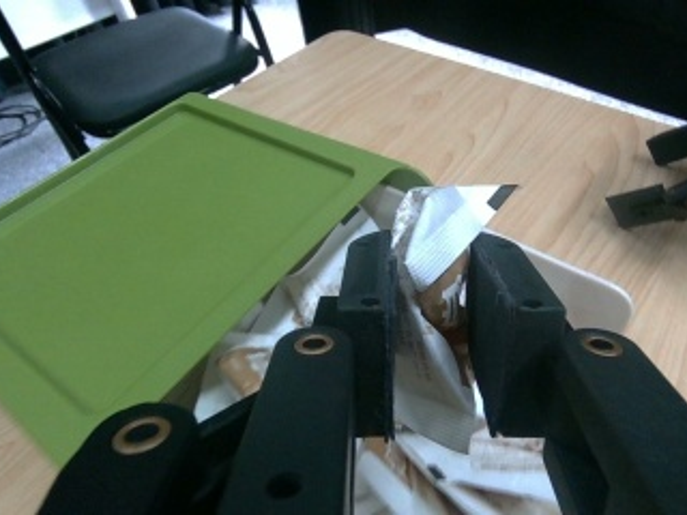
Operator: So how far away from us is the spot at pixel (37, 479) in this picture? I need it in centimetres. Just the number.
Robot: 25
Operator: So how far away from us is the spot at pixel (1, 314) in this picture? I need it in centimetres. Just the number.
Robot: 16
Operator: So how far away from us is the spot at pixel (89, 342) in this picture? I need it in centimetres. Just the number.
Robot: 15
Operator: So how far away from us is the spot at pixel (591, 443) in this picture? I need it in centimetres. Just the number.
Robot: 6
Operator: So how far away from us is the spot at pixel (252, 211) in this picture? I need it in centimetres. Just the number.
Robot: 18
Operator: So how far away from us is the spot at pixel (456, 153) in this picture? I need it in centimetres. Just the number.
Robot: 38
